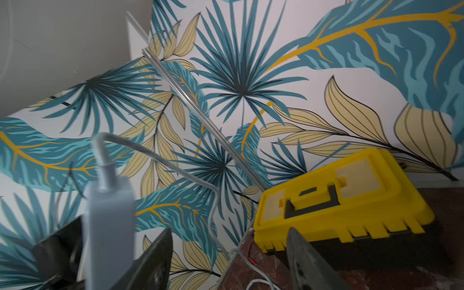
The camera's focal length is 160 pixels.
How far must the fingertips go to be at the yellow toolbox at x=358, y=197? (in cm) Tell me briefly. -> 33.2 cm.
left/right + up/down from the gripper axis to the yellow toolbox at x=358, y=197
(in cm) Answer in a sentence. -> Shift 24.7 cm right and 13.8 cm down.
